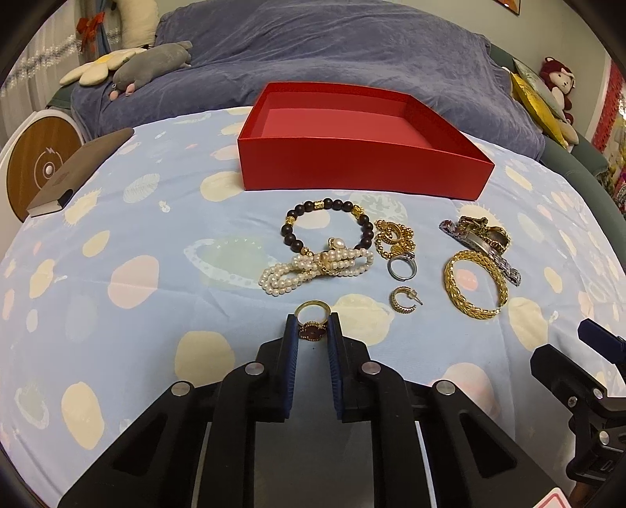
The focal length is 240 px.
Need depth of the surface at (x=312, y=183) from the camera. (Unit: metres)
0.196

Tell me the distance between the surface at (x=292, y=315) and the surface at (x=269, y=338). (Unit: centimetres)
1.8

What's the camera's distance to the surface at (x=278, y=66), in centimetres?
66.7

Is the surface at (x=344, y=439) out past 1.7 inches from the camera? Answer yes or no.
yes

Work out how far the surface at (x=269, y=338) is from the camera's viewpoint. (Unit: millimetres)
124

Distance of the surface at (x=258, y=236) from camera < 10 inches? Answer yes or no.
yes

